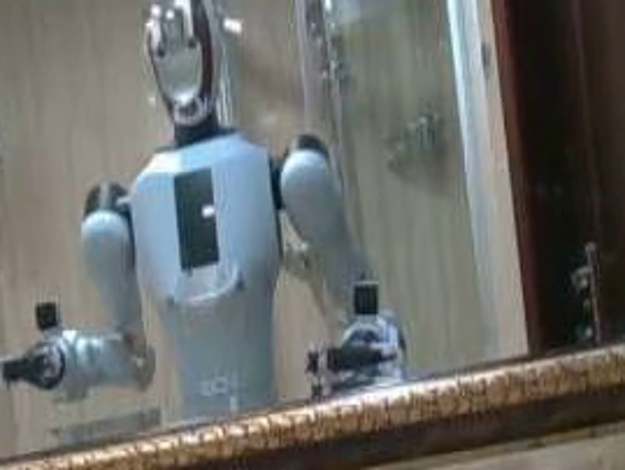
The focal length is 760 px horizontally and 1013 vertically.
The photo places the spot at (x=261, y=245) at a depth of 145 cm.
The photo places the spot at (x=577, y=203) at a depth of 169 cm.
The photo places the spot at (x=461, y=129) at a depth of 226 cm.
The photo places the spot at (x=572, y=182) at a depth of 170 cm.
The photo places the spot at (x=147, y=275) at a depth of 147 cm.
